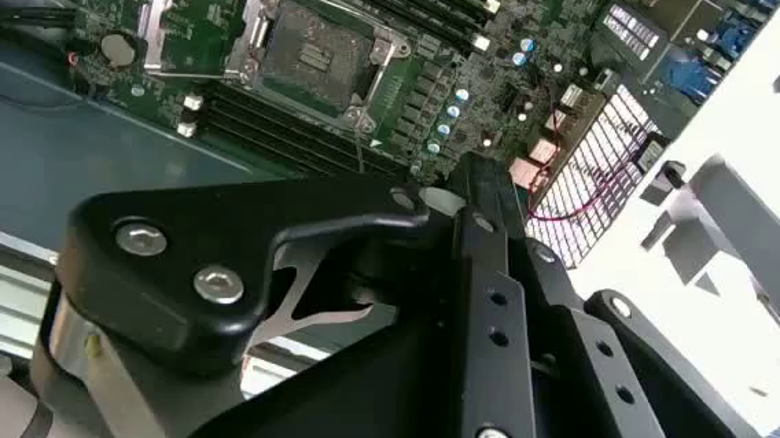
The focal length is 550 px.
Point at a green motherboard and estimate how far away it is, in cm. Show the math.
Pixel: (312, 35)
Edge pixels: (77, 39), (588, 39)
Apparent size = 588 - 77 = 511 px
True size ≈ 31.8 cm
Depth = focal length * true size / apparent size = 550 * 31.8 / 511 = 34.2 cm
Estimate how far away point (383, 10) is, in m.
0.323
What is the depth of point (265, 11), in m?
0.323
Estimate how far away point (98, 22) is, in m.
0.335
